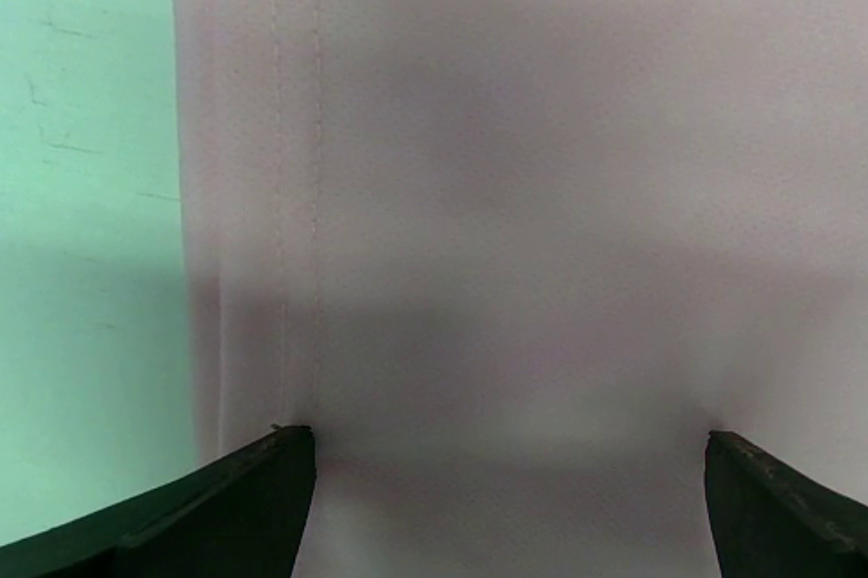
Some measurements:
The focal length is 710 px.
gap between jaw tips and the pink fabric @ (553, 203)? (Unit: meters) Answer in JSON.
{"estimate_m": 0.052}
